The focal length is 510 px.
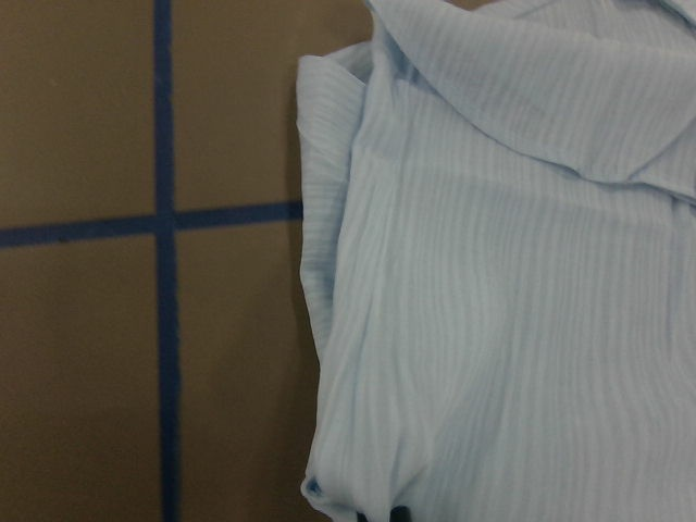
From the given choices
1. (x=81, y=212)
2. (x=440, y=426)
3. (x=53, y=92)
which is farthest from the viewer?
(x=53, y=92)

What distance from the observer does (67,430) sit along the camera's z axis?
8.31 inches

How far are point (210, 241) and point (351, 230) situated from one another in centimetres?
7.0

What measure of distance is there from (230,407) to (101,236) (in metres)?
0.103

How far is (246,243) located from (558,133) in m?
0.163

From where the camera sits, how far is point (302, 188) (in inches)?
9.38

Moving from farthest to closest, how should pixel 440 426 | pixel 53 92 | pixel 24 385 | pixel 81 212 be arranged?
pixel 53 92, pixel 81 212, pixel 24 385, pixel 440 426

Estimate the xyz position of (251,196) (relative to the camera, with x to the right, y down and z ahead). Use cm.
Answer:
(-4.7, -3.3, 24.8)

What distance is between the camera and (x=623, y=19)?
29.0 centimetres

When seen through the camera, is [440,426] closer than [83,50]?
Yes

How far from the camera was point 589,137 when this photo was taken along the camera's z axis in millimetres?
251

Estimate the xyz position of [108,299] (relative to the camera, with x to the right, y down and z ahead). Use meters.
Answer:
(-0.109, 0.016, 0.230)

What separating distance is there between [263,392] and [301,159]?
11.0 centimetres

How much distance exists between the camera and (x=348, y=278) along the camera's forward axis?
8.18 inches

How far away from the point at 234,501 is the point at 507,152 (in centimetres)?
20.1

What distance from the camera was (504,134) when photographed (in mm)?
253

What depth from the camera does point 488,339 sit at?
214 millimetres

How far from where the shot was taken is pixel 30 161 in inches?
9.93

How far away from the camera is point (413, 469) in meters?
0.179

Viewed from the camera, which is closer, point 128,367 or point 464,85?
point 128,367

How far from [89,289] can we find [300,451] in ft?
0.395

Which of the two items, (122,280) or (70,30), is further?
(70,30)

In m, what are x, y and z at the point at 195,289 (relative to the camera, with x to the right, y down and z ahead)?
(-0.070, 0.012, 0.232)
